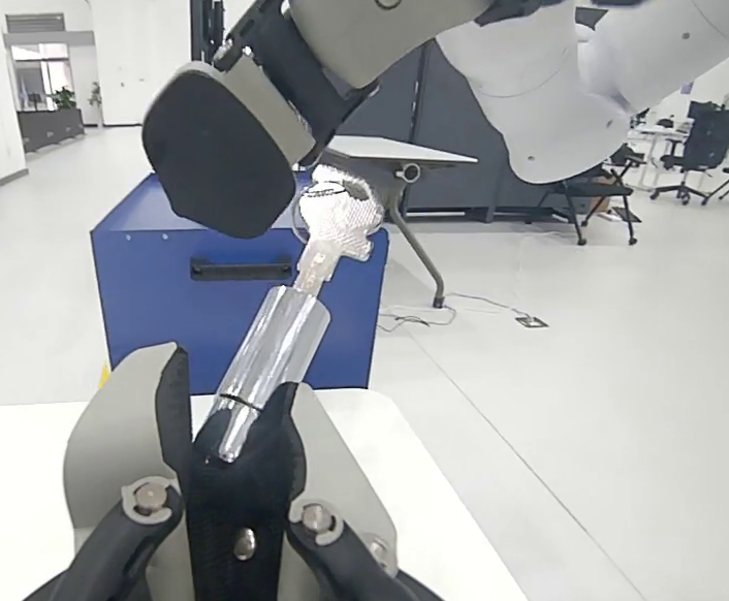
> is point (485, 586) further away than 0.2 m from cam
Yes
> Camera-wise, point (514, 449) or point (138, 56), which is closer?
Point (514, 449)
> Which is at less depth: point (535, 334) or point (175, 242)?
Point (175, 242)
